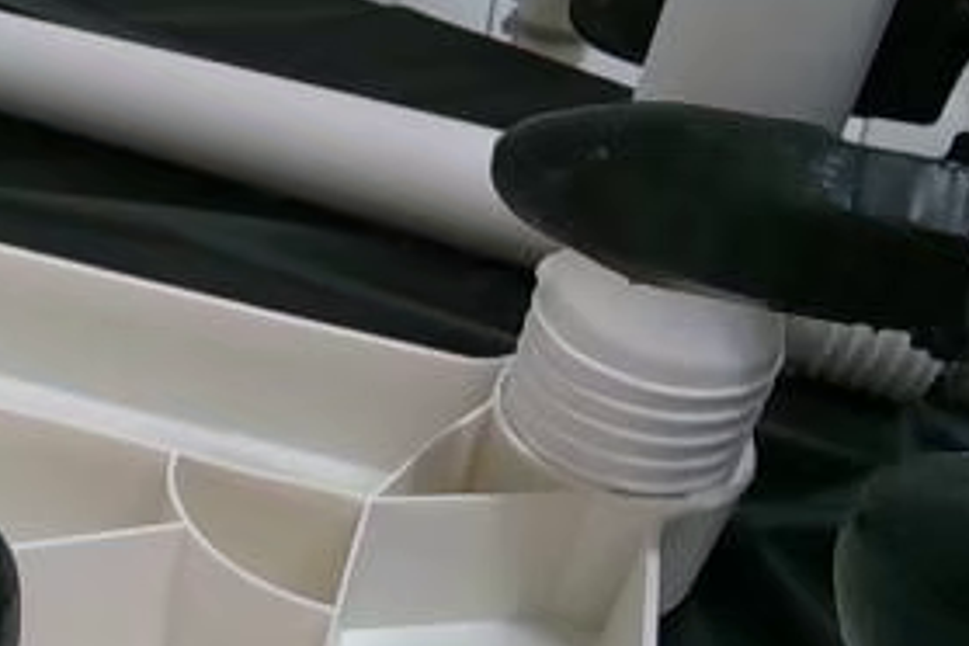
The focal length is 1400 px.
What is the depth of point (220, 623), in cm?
23.6
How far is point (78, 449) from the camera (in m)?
0.253
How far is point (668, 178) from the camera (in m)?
0.213
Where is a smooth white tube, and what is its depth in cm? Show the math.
Location: (383, 161)
Edges: (101, 137), (128, 44)
Apparent span = √((128 − 101)² + (137 − 44)²) = 97 px
True span ≈ 2.8 cm
Depth = focal length × true span ÷ apparent span = 1400 × 2.8 ÷ 97 = 40.4 cm
